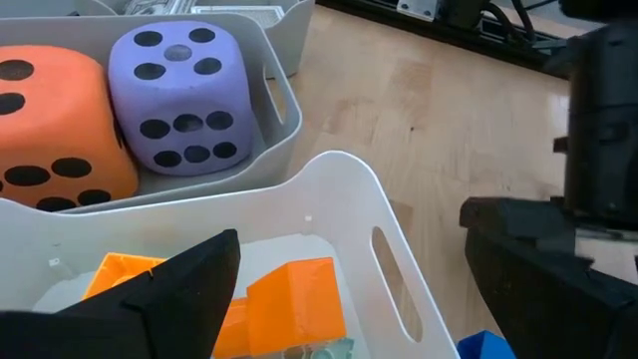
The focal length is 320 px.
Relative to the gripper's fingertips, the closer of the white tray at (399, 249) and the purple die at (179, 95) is the white tray.
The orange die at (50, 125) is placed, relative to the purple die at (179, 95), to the left in this shot.
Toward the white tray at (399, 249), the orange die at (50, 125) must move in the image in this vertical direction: down.
